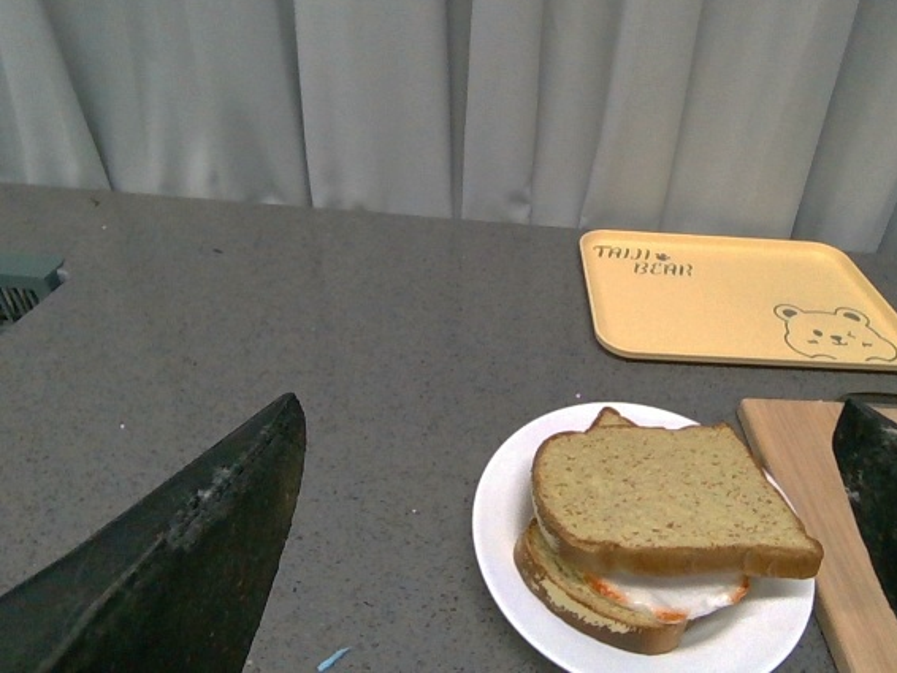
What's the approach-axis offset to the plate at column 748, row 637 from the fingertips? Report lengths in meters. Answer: around 0.120 meters
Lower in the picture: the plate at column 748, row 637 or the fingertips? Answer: the plate at column 748, row 637
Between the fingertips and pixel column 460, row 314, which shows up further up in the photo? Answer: pixel column 460, row 314
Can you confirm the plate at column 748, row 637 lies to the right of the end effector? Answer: yes
